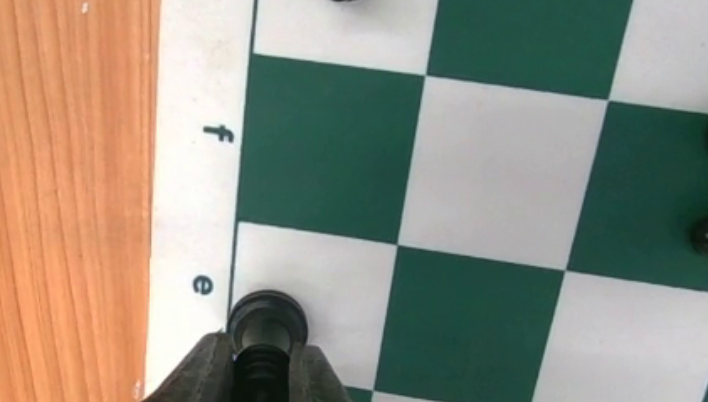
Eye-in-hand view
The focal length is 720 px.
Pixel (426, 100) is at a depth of 15.5cm.
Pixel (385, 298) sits 16.6cm from the camera.
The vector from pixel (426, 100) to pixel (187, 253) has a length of 6.4cm.
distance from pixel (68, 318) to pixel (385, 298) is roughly 8.0cm
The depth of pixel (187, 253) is 16.6cm.
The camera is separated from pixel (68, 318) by 17.4cm.
